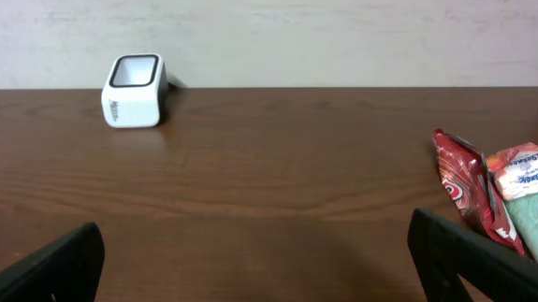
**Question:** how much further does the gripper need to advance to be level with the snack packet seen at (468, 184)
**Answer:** 8.1 inches

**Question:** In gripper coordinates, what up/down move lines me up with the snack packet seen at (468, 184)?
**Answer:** 4.6 inches down

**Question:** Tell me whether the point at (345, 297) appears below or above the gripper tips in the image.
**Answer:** below

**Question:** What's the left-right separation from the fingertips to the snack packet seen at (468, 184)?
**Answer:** 9.5 inches to the right

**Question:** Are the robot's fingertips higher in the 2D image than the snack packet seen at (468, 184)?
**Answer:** no

